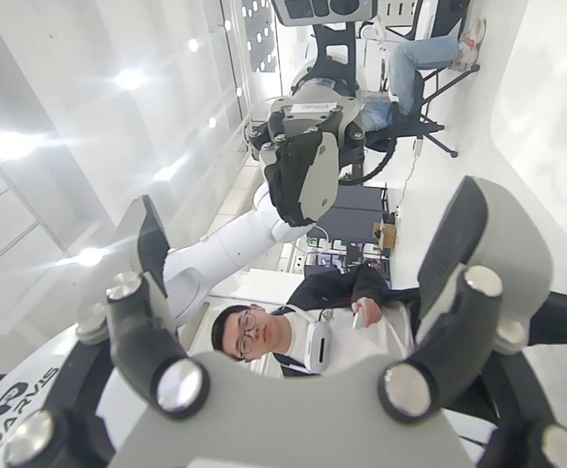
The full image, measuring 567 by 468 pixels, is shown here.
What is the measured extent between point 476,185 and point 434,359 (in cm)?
5.0

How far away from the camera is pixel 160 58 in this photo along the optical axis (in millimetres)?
4219

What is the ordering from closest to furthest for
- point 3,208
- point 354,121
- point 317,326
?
1. point 354,121
2. point 317,326
3. point 3,208

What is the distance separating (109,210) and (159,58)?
2.383m

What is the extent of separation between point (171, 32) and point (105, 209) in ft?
9.540

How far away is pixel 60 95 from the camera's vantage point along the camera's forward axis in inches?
128.77

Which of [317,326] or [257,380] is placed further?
[317,326]

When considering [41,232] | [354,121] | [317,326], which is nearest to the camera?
[354,121]

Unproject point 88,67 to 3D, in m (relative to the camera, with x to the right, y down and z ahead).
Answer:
(-2.411, -2.060, 3.444)

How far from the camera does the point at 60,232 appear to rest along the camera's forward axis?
3.886m

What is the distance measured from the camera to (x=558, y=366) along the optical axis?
1.231m

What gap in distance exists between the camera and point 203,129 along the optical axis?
17.586 feet

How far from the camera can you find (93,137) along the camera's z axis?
3695 mm

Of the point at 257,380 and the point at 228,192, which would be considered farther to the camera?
the point at 228,192

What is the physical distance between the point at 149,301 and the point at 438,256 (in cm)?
8.2

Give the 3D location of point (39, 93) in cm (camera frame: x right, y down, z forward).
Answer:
(-264.1, -153.7, 309.8)

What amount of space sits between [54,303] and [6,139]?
2060 millimetres

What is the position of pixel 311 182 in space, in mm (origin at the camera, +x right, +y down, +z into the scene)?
(17, -32, 176)

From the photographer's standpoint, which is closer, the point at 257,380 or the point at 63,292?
the point at 257,380

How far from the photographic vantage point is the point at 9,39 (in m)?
2.765

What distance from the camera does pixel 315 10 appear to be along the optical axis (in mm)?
167

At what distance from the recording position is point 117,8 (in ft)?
11.583

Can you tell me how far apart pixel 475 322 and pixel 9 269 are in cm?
466.2
